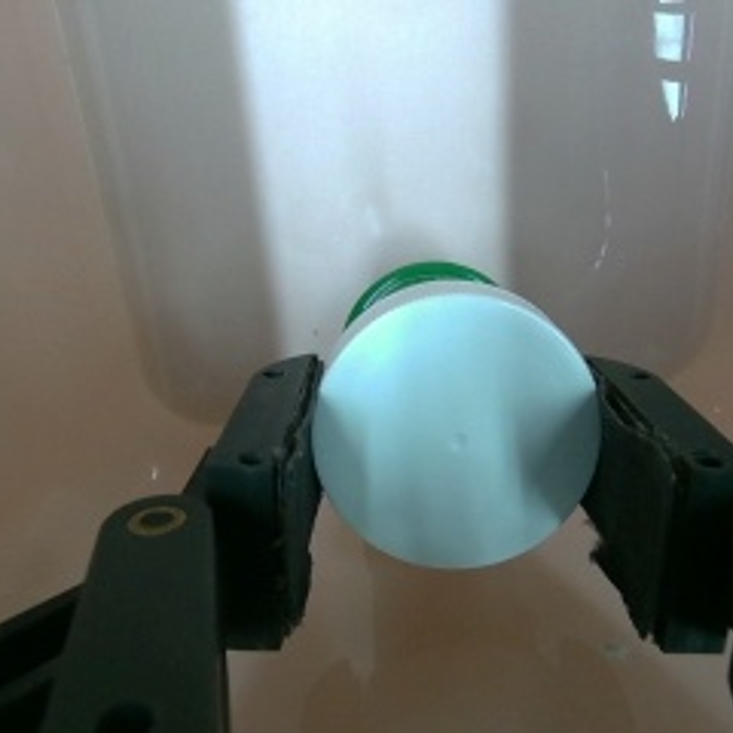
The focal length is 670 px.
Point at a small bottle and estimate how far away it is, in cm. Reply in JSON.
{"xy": [456, 413], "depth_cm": 8.9}
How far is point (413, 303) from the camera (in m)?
0.085
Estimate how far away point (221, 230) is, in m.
0.153
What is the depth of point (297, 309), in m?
0.160
